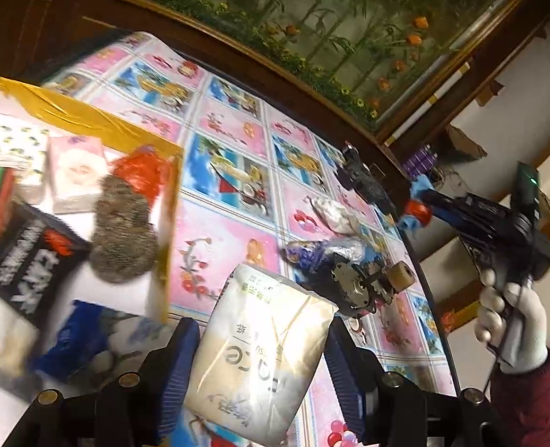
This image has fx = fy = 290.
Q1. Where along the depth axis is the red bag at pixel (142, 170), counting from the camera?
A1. 23.7 cm

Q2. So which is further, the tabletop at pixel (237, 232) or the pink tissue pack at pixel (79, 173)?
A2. the tabletop

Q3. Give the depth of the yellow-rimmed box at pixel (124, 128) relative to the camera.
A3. 25.0 cm

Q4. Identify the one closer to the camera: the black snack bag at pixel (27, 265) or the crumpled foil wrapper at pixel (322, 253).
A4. the black snack bag

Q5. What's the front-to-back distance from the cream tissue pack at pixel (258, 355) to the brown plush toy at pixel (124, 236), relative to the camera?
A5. 7.2 cm

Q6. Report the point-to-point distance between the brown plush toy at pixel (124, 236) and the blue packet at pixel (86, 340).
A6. 7.7 cm

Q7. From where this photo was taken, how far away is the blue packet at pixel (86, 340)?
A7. 12.0 cm

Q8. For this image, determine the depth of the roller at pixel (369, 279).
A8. 28.8 cm

